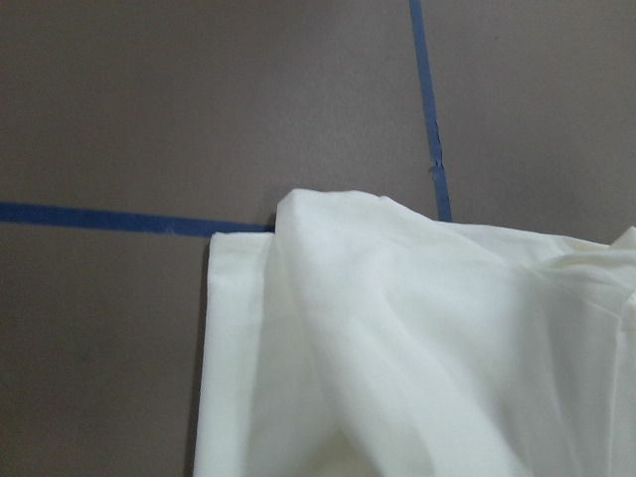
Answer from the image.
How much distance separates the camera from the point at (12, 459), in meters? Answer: 0.184 meters
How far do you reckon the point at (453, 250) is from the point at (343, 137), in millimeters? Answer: 97 millimeters
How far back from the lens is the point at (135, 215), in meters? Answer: 0.231 meters
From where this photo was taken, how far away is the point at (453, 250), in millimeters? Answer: 273 millimeters
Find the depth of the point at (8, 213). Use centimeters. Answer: 21.2 centimeters
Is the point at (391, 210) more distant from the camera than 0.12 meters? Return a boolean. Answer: True
